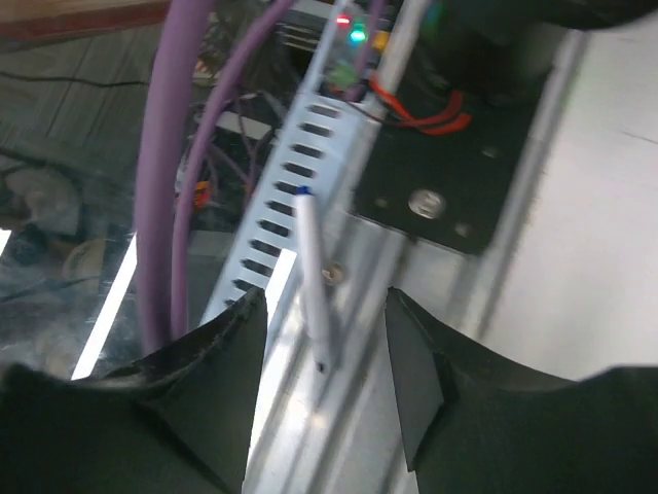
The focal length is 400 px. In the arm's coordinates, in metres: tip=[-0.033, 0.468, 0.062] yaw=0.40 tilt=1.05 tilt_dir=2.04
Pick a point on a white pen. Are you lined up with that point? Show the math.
White pen: pixel (309, 232)
Where the gripper would land, going straight down: (338, 301)
Error right in the picture: about -0.012 m
Error up in the picture: about 0.032 m
Picture right, in the arm's axes = (cos(yaw), sin(yaw)) = (cos(0.40), sin(0.40)) = (0.921, 0.389)
Picture up, in the arm's axes = (-sin(yaw), cos(yaw)) = (-0.389, 0.921)
Move = error right * picture right + error up * picture up = -0.012 * (0.921, 0.389) + 0.032 * (-0.389, 0.921) = (-0.024, 0.025) m
Target = tip + move = (-0.033, 0.468) + (-0.024, 0.025) = (-0.057, 0.493) m
Distance to move = sqrt((-0.024)^2 + 0.025^2) = 0.035 m
Lined up (within 0.02 m)? 0.035 >= 0.02, so no
